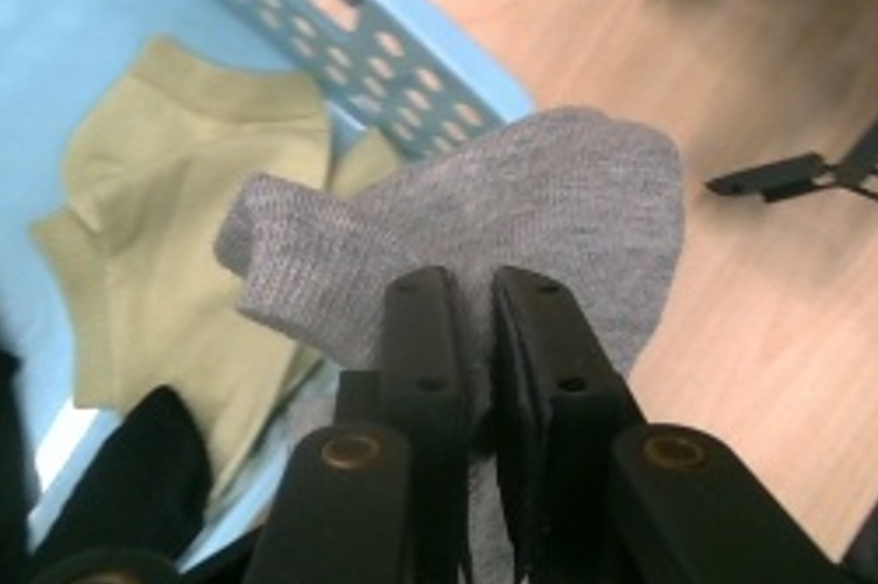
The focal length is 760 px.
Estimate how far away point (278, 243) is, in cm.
13.0
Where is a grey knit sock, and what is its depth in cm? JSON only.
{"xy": [498, 225], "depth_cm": 13.7}
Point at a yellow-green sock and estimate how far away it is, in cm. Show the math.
Location: (166, 197)
Opposite edges: (135, 405), (223, 70)
Size in the image = √((223 − 135)² + (405 − 70)²) = 346 px
Actual size ≈ 12.1 cm
Distance from the camera = focal length × actual size ÷ size in the image = 760 × 12.1 ÷ 346 = 26.6 cm
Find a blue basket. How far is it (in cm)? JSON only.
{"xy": [358, 12], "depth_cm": 21.4}
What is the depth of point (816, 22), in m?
0.312
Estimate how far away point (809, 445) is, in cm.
29.8
